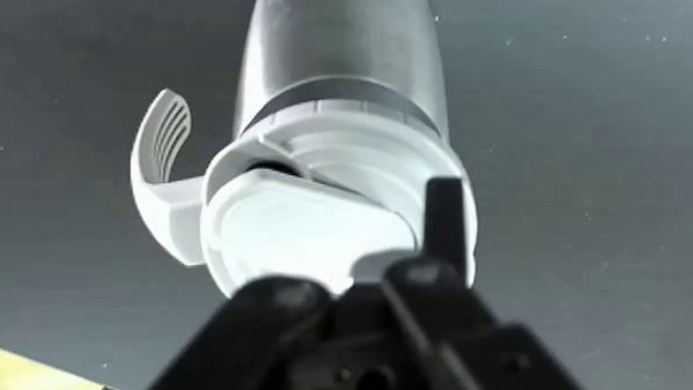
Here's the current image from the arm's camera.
From the viewpoint of this photo, the lid @ (345, 191) is 271 millimeters away.
The depth offset of pixel (37, 356) relative to pixel (654, 40) is 114 millimeters.
Of pixel (632, 350) and pixel (494, 351), nearest the camera position is pixel (494, 351).
